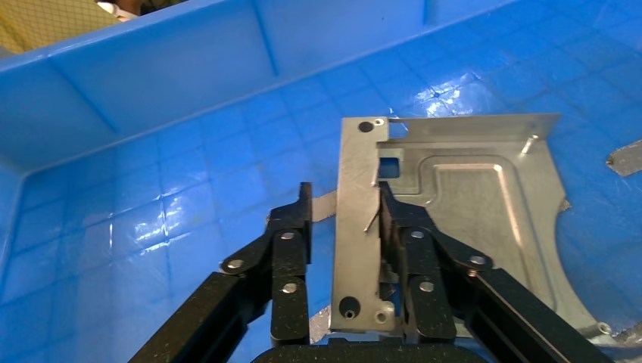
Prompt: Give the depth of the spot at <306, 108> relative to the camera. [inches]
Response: 12.1

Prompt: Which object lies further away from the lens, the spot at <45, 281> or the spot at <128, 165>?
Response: spot at <128, 165>

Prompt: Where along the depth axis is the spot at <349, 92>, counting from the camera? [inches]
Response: 12.3

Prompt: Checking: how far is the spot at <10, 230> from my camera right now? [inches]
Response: 10.9

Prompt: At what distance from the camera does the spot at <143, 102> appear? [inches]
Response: 11.8

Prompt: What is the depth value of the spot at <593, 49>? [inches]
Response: 11.5

